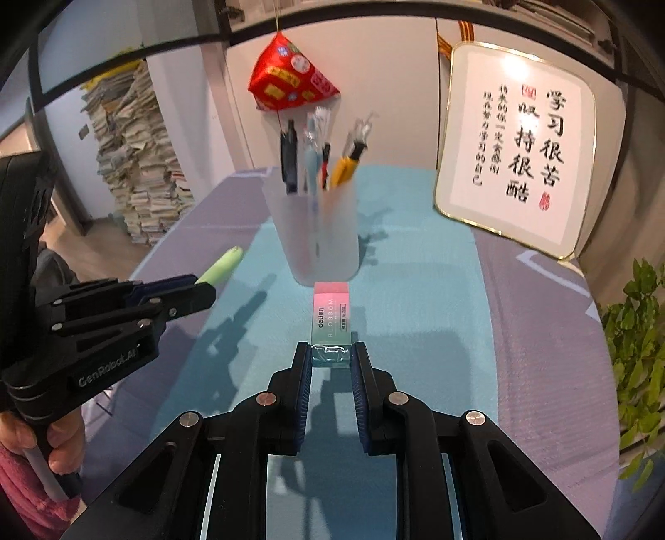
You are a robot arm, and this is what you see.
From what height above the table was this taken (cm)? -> It's 17.2 cm up.
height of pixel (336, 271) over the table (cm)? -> Its height is 1.6 cm.
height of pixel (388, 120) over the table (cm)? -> Its height is 3.9 cm.
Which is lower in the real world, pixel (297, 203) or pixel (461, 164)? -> It's pixel (461, 164).
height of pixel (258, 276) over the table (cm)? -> It's 0.0 cm up.
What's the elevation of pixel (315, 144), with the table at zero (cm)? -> It's 12.7 cm up.
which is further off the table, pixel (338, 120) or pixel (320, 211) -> Pixel (320, 211) is higher.
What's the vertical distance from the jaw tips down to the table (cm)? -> The tips are 5.2 cm up.
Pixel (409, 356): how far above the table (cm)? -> Its height is 0.0 cm.
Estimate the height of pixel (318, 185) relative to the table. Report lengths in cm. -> Its height is 9.8 cm.
